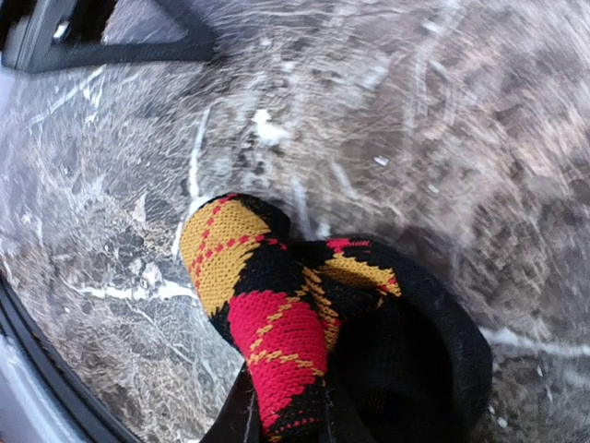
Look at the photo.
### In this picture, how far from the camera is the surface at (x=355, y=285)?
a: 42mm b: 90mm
b

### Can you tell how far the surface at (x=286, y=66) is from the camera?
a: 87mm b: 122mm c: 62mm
b

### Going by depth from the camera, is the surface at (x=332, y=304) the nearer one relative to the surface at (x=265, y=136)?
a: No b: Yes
b

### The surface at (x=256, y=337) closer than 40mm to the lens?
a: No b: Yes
a

